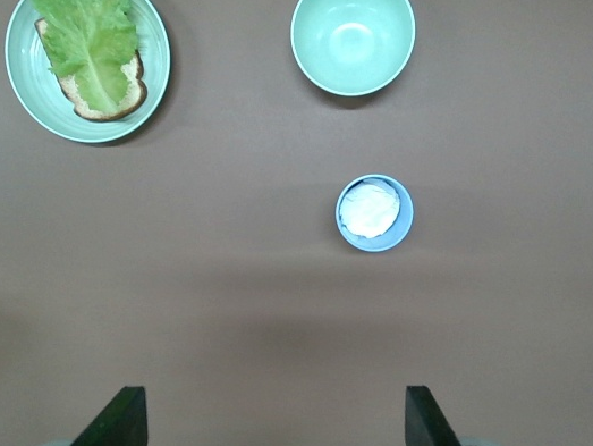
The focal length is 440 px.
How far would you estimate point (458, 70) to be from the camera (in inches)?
20.76

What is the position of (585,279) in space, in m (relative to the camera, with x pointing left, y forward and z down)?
(-0.367, 0.545, 0.072)

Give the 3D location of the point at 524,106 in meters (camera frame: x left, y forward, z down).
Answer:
(-0.277, 0.527, -0.142)

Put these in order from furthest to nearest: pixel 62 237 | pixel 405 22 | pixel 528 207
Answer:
pixel 62 237 > pixel 528 207 > pixel 405 22

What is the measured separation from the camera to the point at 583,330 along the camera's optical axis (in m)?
0.55

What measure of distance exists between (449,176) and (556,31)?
20.9 cm

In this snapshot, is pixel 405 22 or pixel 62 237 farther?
pixel 62 237

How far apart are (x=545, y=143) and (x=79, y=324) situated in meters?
0.64

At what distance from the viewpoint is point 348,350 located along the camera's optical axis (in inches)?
22.59

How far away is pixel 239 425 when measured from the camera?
59.4cm

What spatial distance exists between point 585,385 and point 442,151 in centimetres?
36.1

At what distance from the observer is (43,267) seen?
0.59 meters

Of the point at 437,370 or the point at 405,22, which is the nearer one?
the point at 405,22

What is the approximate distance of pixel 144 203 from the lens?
1.866 ft

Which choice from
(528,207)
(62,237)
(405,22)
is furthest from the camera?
(62,237)

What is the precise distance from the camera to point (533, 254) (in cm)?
54.6

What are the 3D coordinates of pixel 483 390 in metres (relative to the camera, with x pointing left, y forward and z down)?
(-0.247, 0.569, 0.222)

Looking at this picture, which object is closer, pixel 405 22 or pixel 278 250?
pixel 405 22

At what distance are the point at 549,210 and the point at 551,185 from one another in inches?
1.22

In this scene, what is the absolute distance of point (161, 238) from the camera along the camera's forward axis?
1.878 ft

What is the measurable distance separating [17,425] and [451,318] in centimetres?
61.6

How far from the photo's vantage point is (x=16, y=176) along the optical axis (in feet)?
1.89

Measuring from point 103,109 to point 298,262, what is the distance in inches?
11.54
